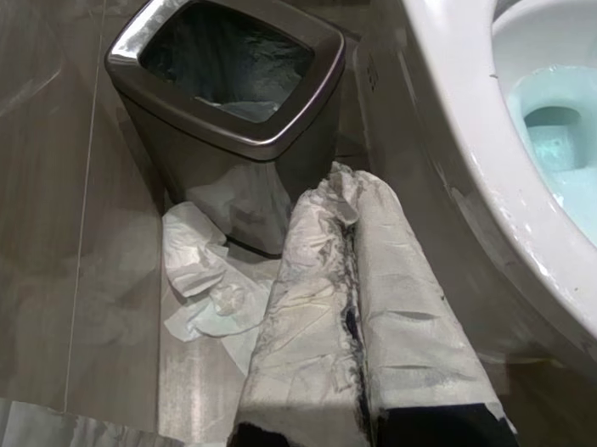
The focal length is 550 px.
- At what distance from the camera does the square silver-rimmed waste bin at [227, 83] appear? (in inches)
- approx. 28.2 inches
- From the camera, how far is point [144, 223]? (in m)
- approx. 0.715 meters
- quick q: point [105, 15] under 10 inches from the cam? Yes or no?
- no
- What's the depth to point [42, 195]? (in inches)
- approx. 16.4 inches
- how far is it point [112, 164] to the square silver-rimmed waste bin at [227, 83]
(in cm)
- approx. 19.6 centimeters
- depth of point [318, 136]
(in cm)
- approx. 60.8 centimeters
